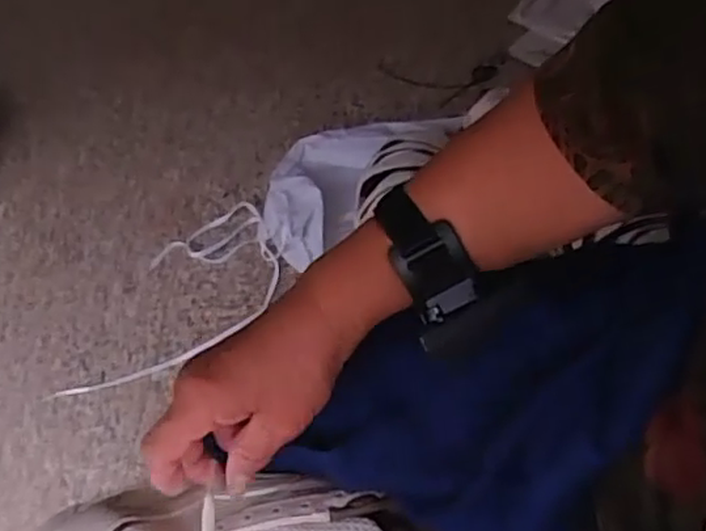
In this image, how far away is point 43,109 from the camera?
118.7 cm

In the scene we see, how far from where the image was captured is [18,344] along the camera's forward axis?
1.001 m

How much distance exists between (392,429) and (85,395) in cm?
64.7

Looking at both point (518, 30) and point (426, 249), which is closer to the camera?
point (426, 249)

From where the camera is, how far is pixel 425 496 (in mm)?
411

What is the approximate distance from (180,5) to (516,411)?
4.502 ft

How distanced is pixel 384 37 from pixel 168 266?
28.59 inches

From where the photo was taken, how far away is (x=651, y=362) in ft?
1.185

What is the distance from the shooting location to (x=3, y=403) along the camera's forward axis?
964 mm

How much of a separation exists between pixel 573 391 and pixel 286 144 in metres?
0.772

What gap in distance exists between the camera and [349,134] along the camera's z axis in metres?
1.038

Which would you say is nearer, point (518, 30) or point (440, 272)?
point (440, 272)

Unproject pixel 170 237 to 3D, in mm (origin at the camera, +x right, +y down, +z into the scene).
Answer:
(-262, -41, 1057)

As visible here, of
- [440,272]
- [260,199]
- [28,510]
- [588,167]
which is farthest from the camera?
[260,199]

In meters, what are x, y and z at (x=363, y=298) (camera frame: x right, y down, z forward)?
(0.005, 0.016, 0.386)

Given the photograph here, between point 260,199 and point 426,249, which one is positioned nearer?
point 426,249

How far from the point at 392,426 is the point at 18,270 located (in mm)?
819

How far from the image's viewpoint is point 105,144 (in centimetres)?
114.1

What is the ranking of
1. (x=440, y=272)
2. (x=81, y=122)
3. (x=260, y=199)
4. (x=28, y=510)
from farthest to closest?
(x=81, y=122), (x=260, y=199), (x=28, y=510), (x=440, y=272)

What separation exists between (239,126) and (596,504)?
844 mm

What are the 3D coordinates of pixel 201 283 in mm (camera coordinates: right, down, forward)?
(-209, 24, 1016)

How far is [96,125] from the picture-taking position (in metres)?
1.170

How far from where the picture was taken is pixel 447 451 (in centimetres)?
41.0
